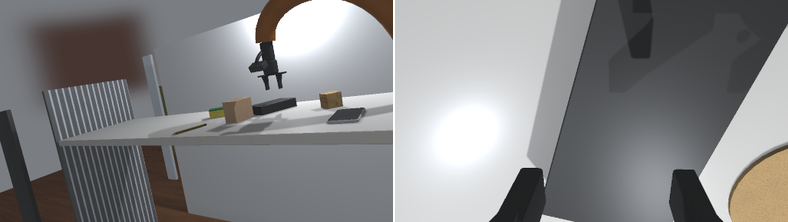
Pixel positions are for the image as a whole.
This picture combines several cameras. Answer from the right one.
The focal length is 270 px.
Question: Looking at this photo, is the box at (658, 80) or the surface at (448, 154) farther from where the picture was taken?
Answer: the surface at (448, 154)

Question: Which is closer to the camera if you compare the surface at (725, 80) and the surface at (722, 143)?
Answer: the surface at (725, 80)

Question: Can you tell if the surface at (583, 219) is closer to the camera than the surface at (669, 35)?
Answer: no

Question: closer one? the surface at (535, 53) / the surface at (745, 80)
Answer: the surface at (745, 80)

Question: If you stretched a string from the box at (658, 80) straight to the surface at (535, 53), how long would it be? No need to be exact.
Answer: about 8 cm

